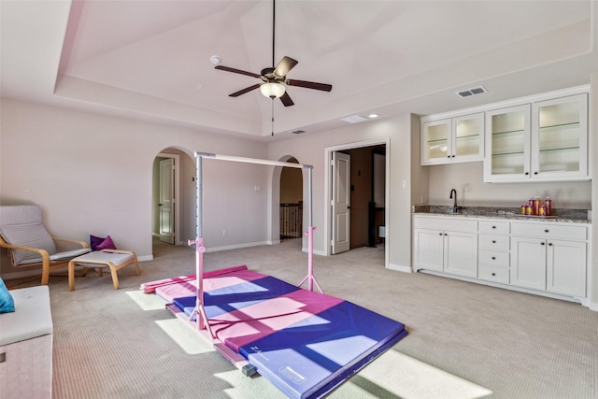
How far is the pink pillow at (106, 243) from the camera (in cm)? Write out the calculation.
Opposite edges: (96, 246), (115, 246)
Real span ≈ 30.1 cm
Apparent span = 115 - 96 = 19 px
Focal length ≈ 290 px
Distance from the camera = focal length × real span / apparent span = 290 × 30.1 / 19 = 459.4 cm
